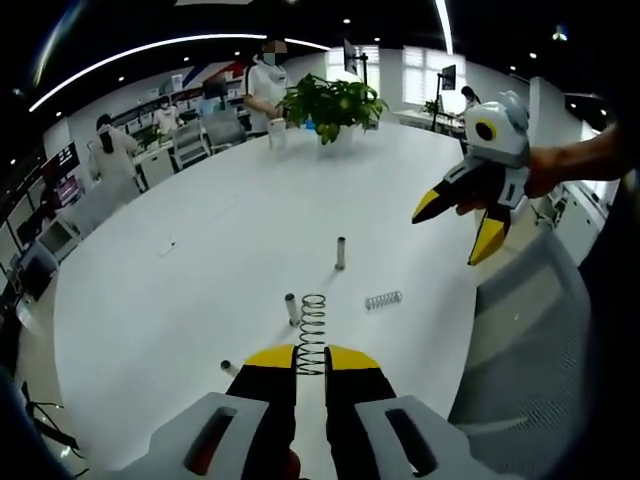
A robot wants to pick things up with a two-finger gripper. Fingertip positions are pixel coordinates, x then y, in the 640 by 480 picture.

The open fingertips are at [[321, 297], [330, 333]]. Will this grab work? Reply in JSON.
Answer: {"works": false, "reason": "blocked"}

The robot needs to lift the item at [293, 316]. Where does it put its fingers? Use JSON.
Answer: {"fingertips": [[287, 333], [307, 295]]}

